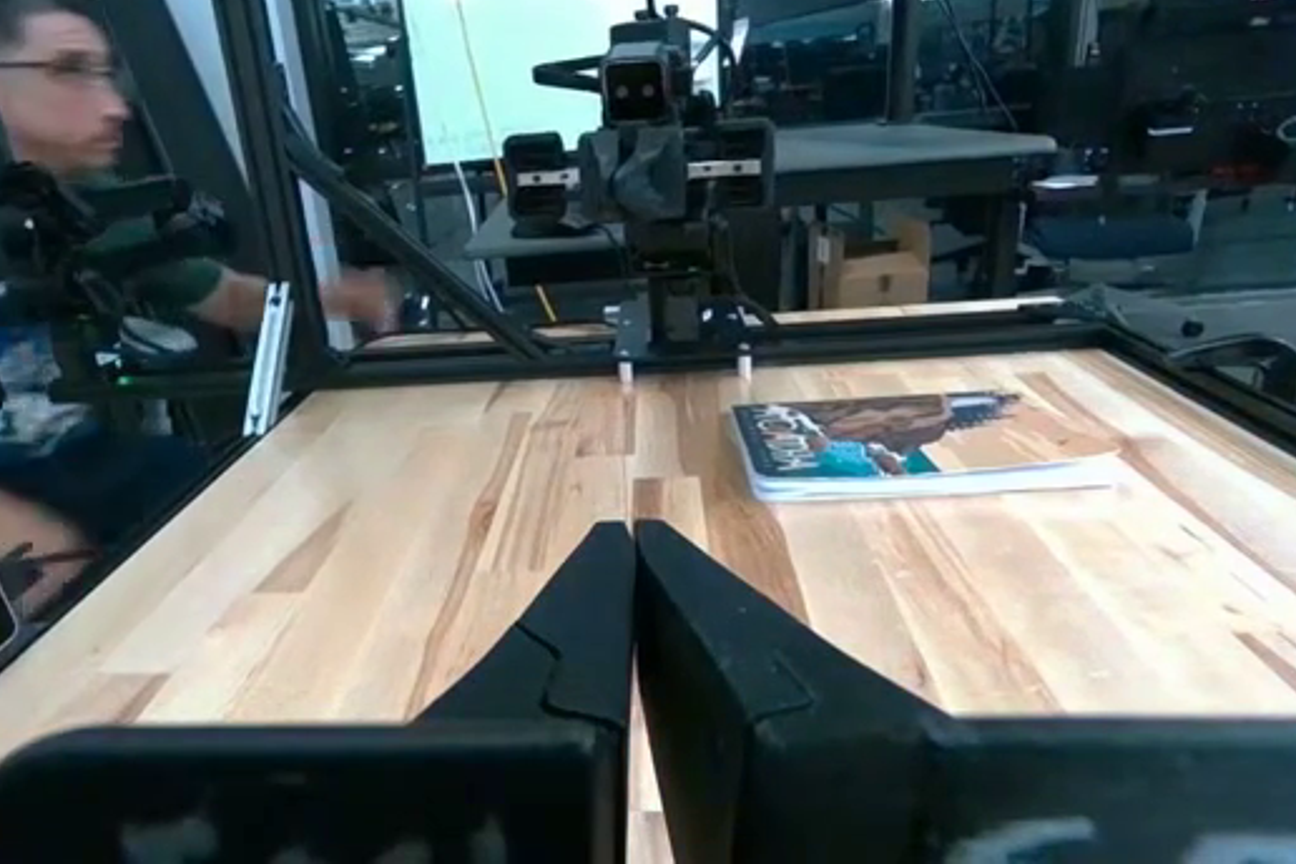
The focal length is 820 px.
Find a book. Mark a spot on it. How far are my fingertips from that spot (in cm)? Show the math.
Where the fingertips would meet: at (640, 550), depth ≈ 10.9 cm
Book: at (933, 445), depth ≈ 53.8 cm
Ahead = object depth − fingertip depth = 53.8 − 10.9 = 42.9 cm
Right of the fingertips ≈ 23.5 cm
Down from the fingertips ≈ 0.4 cm
Straight-line distance = √(ahead² + right² + down²) = √(42.9² + 23.5² + 0.4²) = 48.9 cm
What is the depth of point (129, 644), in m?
0.421
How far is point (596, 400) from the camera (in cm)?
68.9
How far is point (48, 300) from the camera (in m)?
0.771
